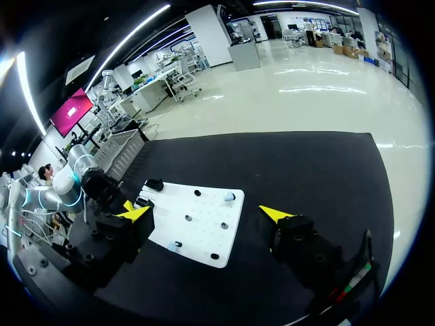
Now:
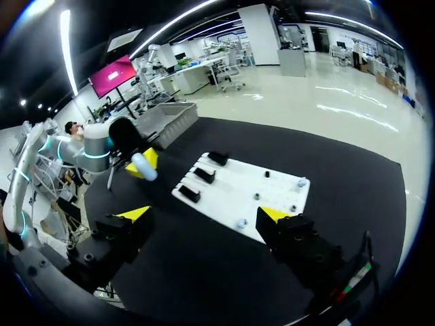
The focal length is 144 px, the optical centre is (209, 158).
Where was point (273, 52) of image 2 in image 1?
[225, 50]
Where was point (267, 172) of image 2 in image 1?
[196, 190]
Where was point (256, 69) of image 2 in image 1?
[211, 71]
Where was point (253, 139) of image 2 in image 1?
[187, 156]
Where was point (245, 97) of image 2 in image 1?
[204, 102]
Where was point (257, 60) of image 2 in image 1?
[211, 61]
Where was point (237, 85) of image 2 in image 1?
[194, 92]
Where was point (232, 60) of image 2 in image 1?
[184, 68]
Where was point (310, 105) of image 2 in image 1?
[269, 94]
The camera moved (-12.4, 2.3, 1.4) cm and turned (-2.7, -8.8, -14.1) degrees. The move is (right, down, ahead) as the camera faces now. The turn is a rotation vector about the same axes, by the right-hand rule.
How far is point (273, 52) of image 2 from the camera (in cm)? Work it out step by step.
Same point in image 1: (225, 50)
Lens distortion: too large to triangulate
Depth ≈ 327.2 cm
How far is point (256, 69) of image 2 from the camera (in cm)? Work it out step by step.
Same point in image 1: (211, 71)
Lens distortion: too large to triangulate
Depth ≈ 377.6 cm
